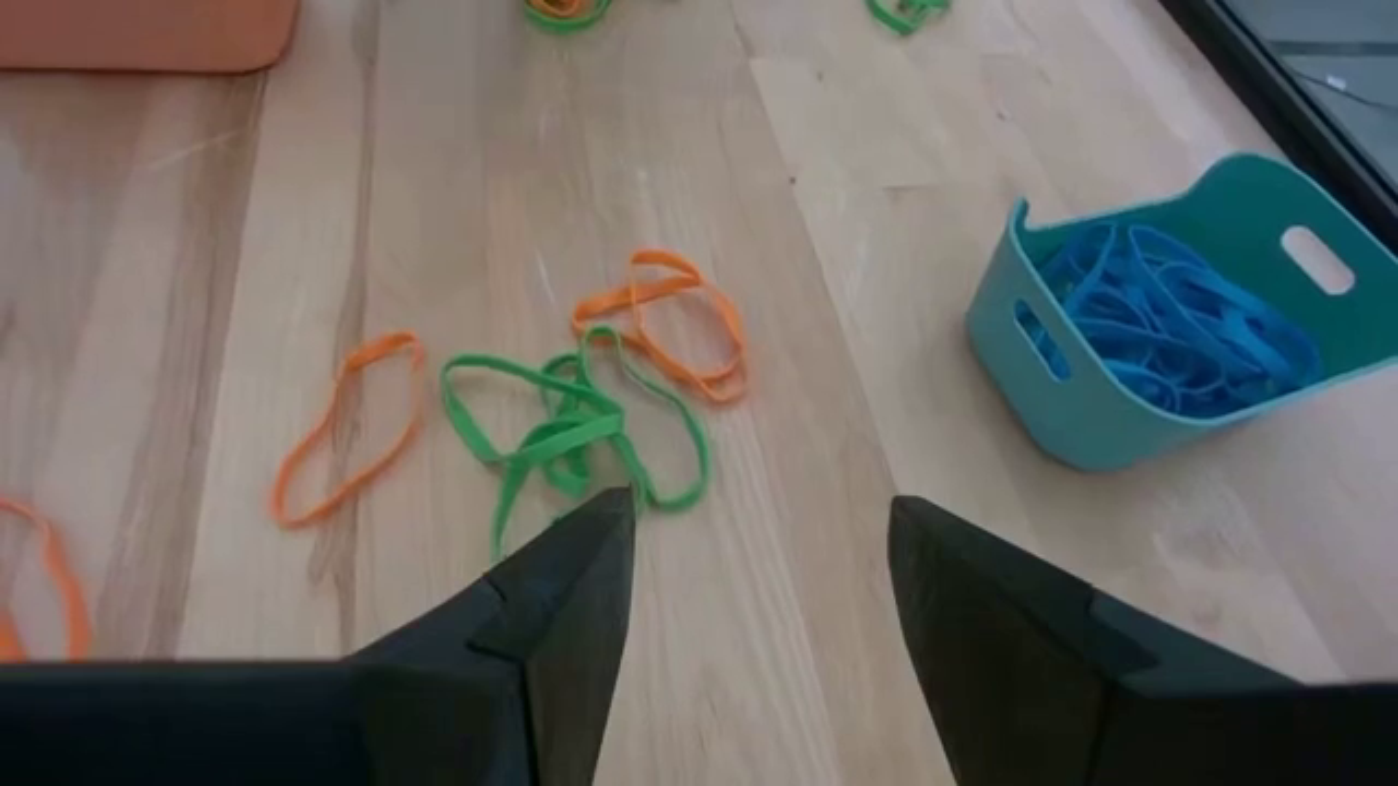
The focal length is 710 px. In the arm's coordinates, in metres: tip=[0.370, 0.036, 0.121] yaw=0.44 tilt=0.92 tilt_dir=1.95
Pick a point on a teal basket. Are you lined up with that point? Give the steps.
Teal basket: pixel (1088, 422)
Spot straight below the gripper: (704, 677)
Error right in the image: about 0.131 m
Error up in the image: about 0.080 m
Image right, in the arm's axes = (cos(yaw), sin(yaw)) = (cos(0.44), sin(0.44)) = (0.905, 0.426)
Image up, in the arm's axes = (-sin(yaw), cos(yaw)) = (-0.426, 0.905)
Move = error right * image right + error up * image up = 0.131 * (0.905, 0.426) + 0.080 * (-0.426, 0.905) = (0.084, 0.128) m
New position = tip + move = (0.370, 0.036) + (0.084, 0.128) = (0.454, 0.164) m
Length of the move = sqrt(0.084^2 + 0.128^2) = 0.153 m
Lined up (within 0.02 m)? 0.153 >= 0.02, so no
